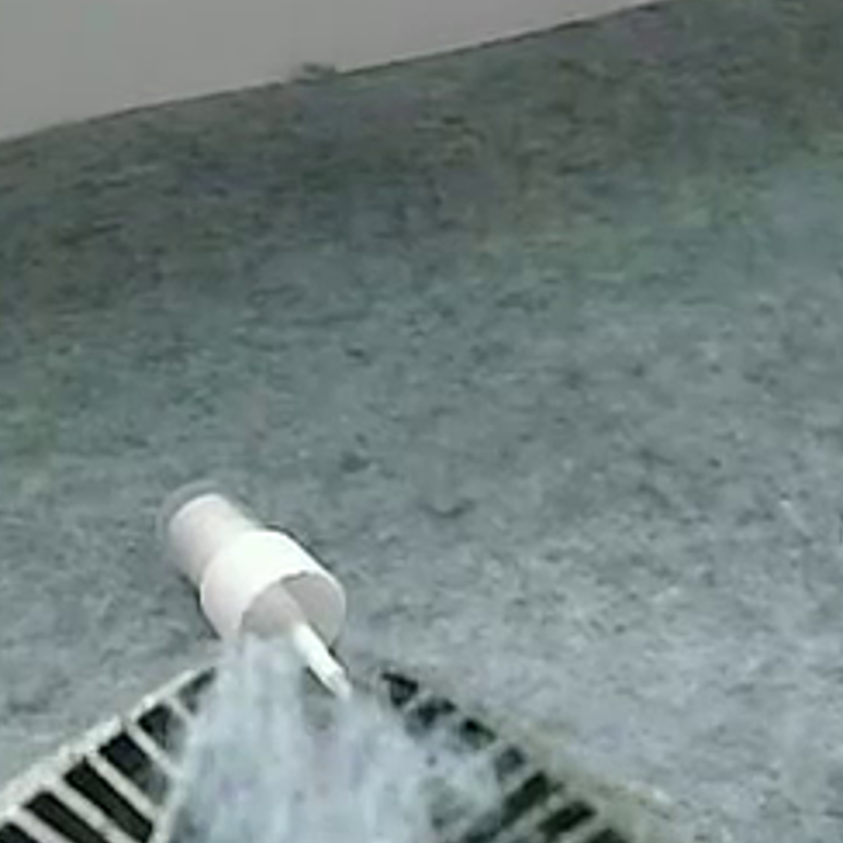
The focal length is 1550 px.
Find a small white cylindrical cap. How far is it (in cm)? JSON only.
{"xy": [260, 585], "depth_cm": 27.8}
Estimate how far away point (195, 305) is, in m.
0.392
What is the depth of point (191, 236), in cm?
42.0
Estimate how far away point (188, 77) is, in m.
0.483
